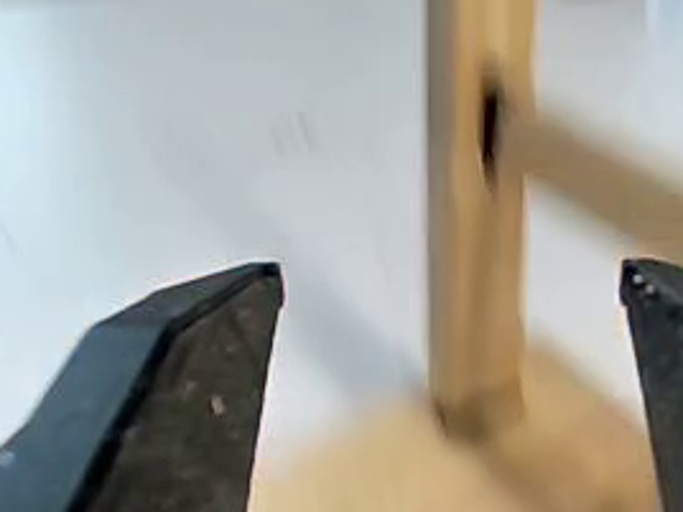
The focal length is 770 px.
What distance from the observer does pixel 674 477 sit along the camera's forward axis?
8.0cm

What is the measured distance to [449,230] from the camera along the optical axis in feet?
0.838

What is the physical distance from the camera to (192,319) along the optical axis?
3.19 inches

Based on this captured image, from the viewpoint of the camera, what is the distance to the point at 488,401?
10.98 inches

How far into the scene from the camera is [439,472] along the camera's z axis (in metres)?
0.272

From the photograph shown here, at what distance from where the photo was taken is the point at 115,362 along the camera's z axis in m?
0.074
